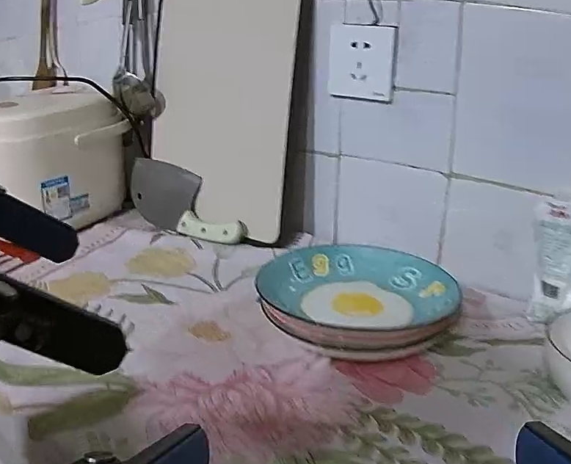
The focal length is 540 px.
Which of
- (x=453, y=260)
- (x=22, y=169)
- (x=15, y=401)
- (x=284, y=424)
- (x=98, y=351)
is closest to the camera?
(x=98, y=351)

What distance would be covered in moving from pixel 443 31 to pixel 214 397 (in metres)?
0.45

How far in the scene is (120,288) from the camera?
64.1cm

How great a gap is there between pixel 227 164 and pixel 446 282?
1.179ft

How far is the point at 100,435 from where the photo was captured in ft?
1.32

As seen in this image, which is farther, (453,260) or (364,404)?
(453,260)

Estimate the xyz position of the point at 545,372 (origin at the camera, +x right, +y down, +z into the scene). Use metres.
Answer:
(0.244, 0.129, 0.459)

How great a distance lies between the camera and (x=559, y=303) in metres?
0.52

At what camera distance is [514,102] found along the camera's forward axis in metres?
0.55

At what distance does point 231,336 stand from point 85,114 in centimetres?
44.5

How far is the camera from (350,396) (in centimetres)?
44.2

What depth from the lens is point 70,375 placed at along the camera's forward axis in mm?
480

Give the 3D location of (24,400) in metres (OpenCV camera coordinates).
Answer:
(-0.245, 0.144, 0.445)

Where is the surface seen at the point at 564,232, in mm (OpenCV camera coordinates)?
(287, -6, 514)

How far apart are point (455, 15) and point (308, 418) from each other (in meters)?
0.45

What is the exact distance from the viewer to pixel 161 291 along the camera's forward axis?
63.3 centimetres

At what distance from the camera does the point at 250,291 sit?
62.8 centimetres

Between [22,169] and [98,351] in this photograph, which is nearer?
[98,351]

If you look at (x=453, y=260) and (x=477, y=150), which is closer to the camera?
(x=477, y=150)

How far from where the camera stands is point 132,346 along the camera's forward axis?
0.53 m

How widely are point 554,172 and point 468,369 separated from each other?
0.24 meters

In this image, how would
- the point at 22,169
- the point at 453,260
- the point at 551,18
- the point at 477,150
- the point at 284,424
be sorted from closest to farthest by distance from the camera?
the point at 284,424 < the point at 551,18 < the point at 477,150 < the point at 453,260 < the point at 22,169

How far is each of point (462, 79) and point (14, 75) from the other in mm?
1049
